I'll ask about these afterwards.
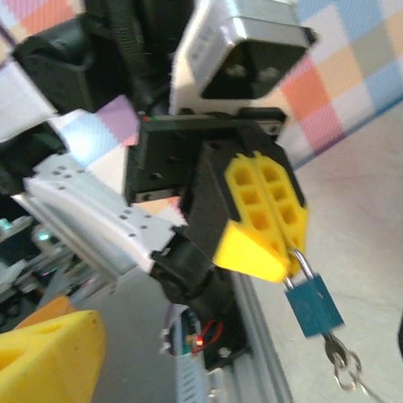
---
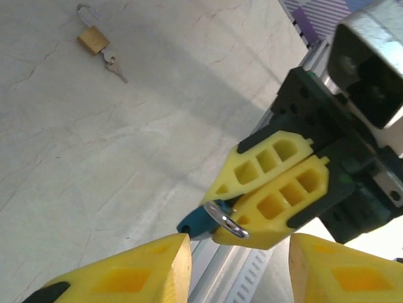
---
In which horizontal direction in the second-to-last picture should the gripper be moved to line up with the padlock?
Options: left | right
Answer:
right
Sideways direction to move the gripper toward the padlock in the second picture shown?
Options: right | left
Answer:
left
